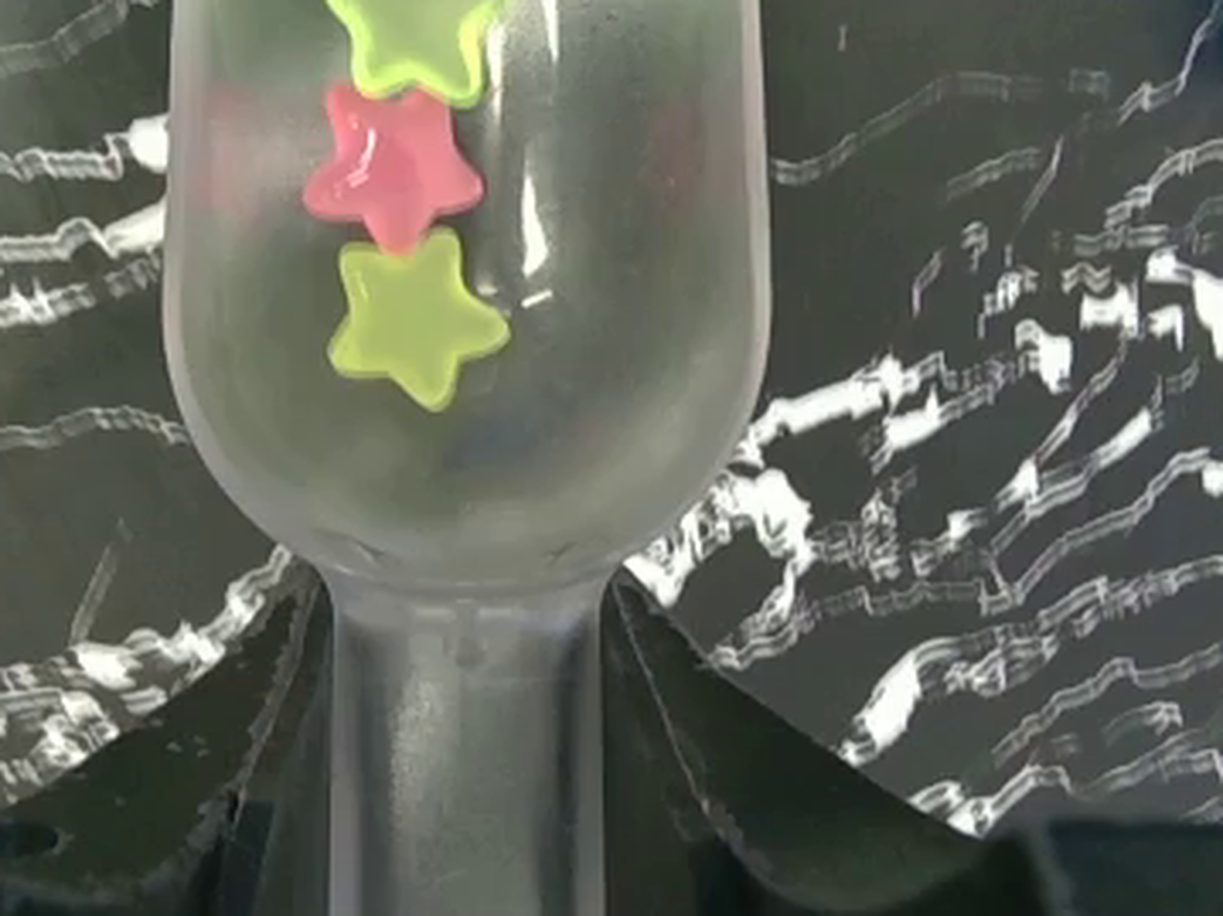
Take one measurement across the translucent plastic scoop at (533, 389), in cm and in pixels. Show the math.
Actual size ≈ 5.4 cm
Edges: (178, 389), (754, 389)
Size in pixels = 754 − 178 = 576 px
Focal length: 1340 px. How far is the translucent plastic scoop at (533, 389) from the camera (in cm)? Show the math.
Distance = focal length × actual size / size in pixels = 1340 × 5.4 / 576 = 12.6 cm
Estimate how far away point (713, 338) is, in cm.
12.4
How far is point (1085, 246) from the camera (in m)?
0.312
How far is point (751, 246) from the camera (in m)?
0.128
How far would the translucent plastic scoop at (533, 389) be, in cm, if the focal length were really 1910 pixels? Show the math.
Distance = focal length × actual size / size in pixels = 1910 × 5.4 / 576 = 17.9 cm
